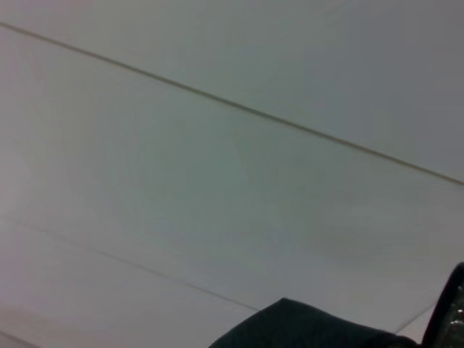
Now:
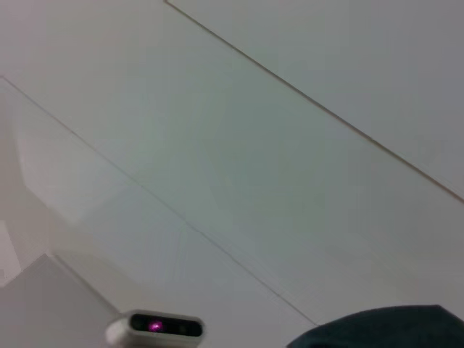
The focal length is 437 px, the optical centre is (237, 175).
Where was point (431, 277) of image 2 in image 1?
[343, 228]
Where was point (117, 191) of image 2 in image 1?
[1, 238]
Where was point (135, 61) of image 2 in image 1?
out of view
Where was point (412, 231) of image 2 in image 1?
[311, 188]
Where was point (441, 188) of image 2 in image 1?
[322, 135]
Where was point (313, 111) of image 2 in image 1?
[167, 90]
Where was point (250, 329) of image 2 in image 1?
[196, 334]
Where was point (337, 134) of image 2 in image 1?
[201, 109]
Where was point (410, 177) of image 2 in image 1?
[289, 134]
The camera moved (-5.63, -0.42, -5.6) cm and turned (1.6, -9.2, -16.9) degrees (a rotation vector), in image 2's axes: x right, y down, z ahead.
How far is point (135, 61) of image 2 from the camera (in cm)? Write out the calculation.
Same point in image 1: out of view, so can't triangulate
Depth by eye ≈ 58.2 cm
